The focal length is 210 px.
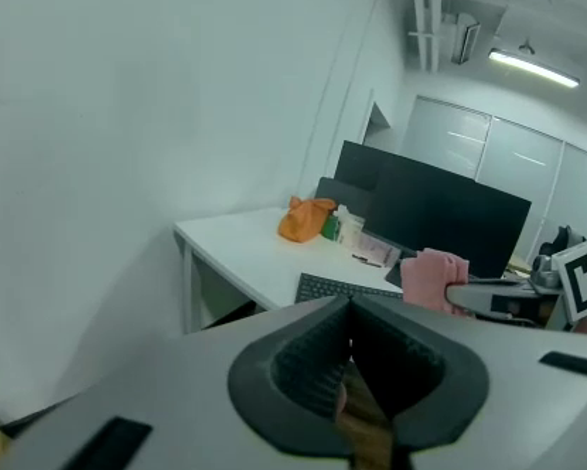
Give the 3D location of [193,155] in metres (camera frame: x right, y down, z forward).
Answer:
(-0.369, -0.269, 0.727)

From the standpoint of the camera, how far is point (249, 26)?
59.1cm

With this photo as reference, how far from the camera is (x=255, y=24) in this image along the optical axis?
0.603 m

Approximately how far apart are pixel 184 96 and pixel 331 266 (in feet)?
2.463

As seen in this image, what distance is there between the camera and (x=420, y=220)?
659 millimetres

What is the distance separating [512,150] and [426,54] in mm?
1982

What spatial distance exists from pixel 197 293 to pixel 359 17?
1.981m

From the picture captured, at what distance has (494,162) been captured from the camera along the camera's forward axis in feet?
6.880

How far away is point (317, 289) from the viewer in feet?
1.906

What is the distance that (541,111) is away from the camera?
1434mm

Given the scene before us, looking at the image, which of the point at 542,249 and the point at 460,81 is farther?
the point at 460,81

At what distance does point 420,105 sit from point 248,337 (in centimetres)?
371.7

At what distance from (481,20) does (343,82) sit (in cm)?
281.4

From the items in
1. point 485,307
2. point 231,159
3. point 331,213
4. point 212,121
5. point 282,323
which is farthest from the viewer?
point 331,213

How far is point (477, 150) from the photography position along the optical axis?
2.211 m

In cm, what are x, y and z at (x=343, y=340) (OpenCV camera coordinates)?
(2.3, 5.5, 10.5)

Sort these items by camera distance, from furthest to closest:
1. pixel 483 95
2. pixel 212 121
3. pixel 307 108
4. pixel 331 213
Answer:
pixel 483 95 > pixel 307 108 > pixel 331 213 > pixel 212 121

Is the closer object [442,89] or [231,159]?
[231,159]

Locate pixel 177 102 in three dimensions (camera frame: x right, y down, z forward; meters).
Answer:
(-0.388, -0.391, 0.583)

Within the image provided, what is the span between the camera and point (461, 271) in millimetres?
205

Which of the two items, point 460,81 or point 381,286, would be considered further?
point 460,81

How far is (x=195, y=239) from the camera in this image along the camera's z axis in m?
0.706

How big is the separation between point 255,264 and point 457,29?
337.3 cm
